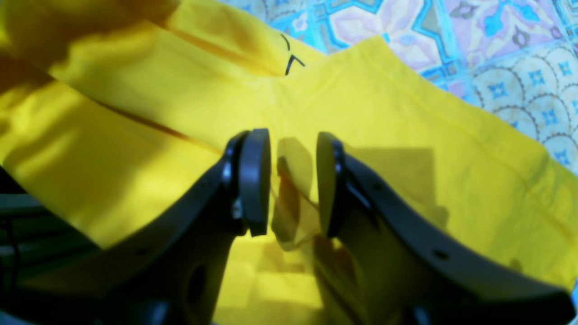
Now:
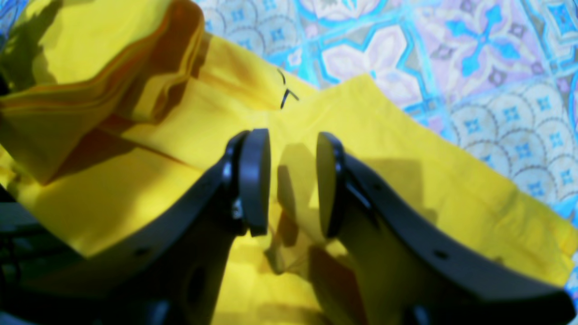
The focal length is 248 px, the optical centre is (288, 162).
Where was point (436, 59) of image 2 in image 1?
[457, 17]
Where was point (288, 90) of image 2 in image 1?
[293, 56]
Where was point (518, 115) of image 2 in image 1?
[543, 79]
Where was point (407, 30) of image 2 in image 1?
out of view
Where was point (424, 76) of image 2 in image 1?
[443, 37]
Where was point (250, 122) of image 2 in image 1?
[253, 89]
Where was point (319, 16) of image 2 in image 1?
out of view
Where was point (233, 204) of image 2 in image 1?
on the gripper
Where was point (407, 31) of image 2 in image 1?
out of view
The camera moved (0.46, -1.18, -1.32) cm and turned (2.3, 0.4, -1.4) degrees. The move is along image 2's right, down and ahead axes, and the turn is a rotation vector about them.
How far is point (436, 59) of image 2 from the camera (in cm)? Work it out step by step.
Same point in image 1: (457, 17)
Lens distortion: small
Corrected for the turn = (457, 17) rotated by (-2.3, -0.4, 1.4) degrees = (454, 35)
Shift in y = 35 - 59 = -24 px
Pixels from centre = 35 - 162 = -127 px
Depth = (focal length · move down - pixels from centre · move ahead) / shift = (248 · (-1.18) - (-127) · (-1.32)) / (-24) = (-292.64 - 167.64) / (-24) = -460.28 / (-24) = 19.2 cm
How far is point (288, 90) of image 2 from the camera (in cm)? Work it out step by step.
Same point in image 1: (293, 56)
Lens distortion: small
Corrected for the turn = (293, 56) rotated by (-2.3, -0.4, 1.4) degrees = (294, 68)
Shift in y = 68 - 90 = -22 px
Pixels from centre = 68 - 162 = -94 px
Depth = (focal length · move down - pixels from centre · move ahead) / shift = (248 · (-1.18) - (-94) · (-1.32)) / (-22) = (-292.64 - 124.08) / (-22) = -416.72 / (-22) = 18.9 cm
